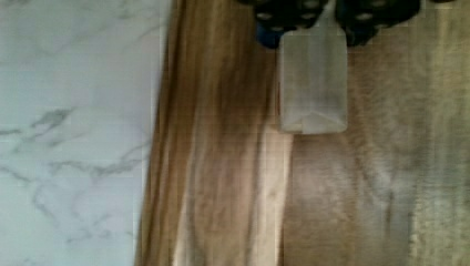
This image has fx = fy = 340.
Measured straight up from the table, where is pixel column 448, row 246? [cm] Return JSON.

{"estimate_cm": 0.0}

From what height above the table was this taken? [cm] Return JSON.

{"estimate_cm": 21.5}

